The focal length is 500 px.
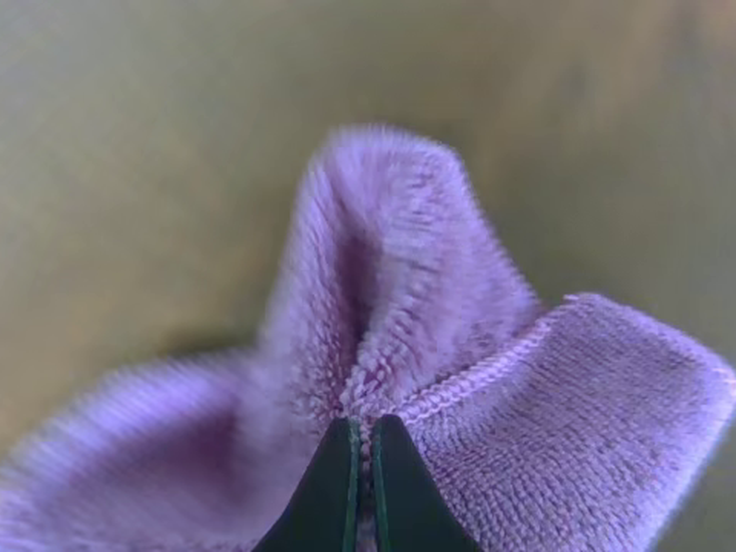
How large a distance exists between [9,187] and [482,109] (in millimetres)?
187

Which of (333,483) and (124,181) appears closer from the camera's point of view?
(333,483)

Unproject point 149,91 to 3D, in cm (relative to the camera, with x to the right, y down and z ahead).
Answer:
(-8.9, -7.6, 20.0)

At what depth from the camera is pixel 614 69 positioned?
0.17m

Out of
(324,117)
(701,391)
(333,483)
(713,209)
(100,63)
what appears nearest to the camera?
(333,483)

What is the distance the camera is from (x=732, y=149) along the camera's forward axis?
161mm

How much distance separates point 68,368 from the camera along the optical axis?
169 millimetres

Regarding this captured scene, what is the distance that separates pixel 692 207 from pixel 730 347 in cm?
4.4

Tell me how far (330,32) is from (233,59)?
4.0cm

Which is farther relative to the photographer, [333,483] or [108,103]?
[108,103]

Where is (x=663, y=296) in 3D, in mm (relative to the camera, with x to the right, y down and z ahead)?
(89, 6, 150)

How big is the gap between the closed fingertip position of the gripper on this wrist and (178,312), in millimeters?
100

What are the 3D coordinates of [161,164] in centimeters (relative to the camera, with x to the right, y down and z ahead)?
(-7.9, -4.3, 18.9)

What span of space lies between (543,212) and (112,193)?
15.7 centimetres

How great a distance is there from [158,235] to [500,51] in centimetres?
14.2

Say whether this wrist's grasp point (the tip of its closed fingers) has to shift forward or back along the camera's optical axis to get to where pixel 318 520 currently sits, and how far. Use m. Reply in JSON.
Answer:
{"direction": "back", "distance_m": 0.036}

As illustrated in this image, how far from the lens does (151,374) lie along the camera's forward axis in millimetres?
164

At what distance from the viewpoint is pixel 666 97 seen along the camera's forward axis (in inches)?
6.65

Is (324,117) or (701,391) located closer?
(701,391)

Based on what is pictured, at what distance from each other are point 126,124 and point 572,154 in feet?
0.56

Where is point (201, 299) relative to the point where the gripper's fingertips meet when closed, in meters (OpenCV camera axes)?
(-0.055, -0.026, 0.075)

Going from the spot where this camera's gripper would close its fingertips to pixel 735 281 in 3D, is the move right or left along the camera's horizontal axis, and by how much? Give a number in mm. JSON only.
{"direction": "right", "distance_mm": 111}

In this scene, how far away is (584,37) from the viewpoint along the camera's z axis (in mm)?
180

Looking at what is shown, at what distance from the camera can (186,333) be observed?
0.548 feet

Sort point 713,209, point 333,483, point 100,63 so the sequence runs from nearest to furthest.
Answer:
1. point 333,483
2. point 713,209
3. point 100,63

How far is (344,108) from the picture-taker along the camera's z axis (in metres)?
0.18

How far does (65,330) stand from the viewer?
6.84 inches
